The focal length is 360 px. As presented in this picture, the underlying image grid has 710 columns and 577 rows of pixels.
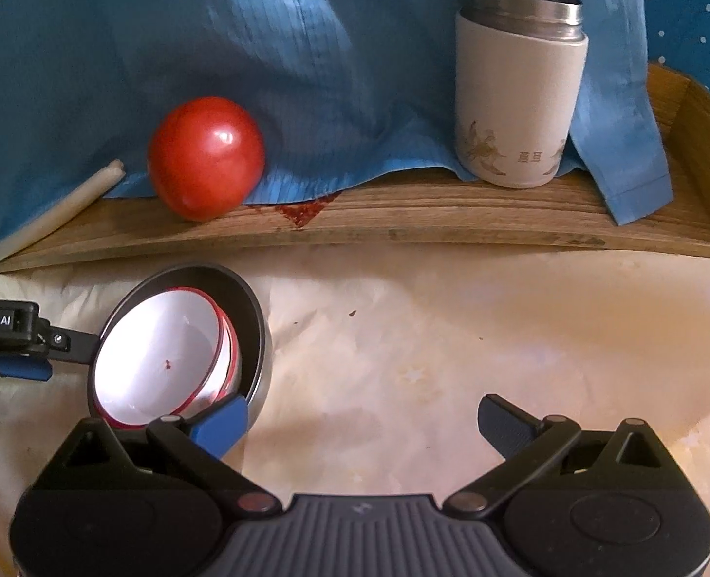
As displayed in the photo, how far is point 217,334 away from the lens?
168mm

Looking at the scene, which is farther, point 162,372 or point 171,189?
point 162,372

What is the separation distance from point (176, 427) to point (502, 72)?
18.4 cm

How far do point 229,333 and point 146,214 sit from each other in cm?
12.0

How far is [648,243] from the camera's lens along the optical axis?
0.507ft

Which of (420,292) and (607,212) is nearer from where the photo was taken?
(607,212)

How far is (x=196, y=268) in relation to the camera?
0.20m

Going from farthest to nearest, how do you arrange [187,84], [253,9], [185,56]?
[187,84] → [185,56] → [253,9]

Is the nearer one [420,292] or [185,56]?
[185,56]

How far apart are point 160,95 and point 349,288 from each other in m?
0.18

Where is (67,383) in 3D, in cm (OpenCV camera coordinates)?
(-24.8, 7.7, 22.5)

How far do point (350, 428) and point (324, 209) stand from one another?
4.80 inches

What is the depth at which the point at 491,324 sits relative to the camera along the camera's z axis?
0.21 metres

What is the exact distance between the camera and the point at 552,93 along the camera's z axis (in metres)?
0.13

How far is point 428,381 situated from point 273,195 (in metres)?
0.14

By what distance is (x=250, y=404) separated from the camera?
0.496ft

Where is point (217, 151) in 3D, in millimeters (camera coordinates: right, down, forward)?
(-70, -70, 164)

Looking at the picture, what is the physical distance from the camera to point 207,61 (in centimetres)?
15.9

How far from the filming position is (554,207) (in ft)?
0.56

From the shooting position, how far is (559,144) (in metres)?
0.16

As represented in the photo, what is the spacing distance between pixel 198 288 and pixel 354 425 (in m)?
0.12

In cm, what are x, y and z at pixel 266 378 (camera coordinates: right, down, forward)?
(-4.4, 4.5, 17.0)

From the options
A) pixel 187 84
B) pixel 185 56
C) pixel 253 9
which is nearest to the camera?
pixel 253 9
